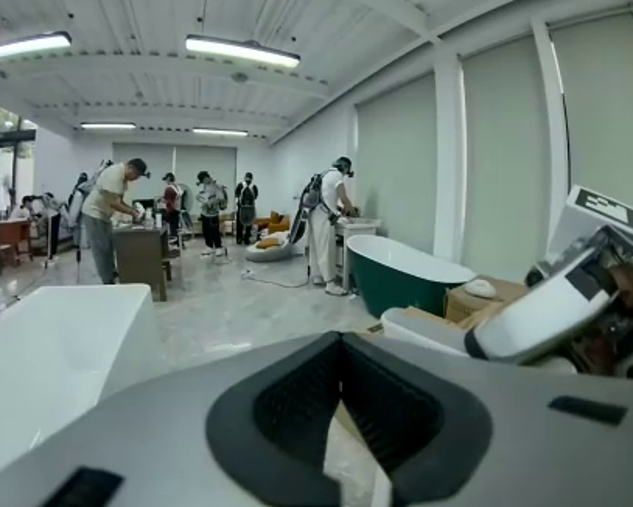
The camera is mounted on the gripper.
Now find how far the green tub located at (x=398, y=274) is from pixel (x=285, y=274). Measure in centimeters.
around 189 centimeters
